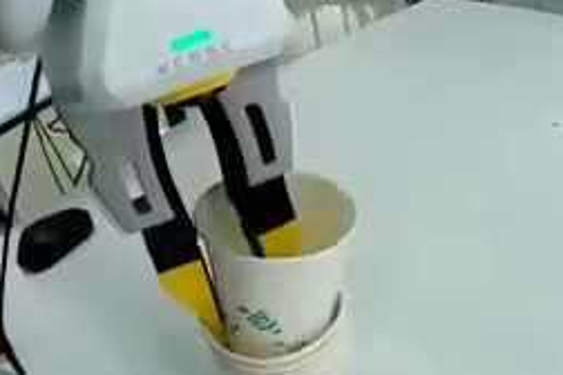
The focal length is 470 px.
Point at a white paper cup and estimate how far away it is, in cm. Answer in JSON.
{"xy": [278, 297], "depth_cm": 20.1}
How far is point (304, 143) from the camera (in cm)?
58.4
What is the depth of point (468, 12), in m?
0.927
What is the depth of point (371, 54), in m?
0.797
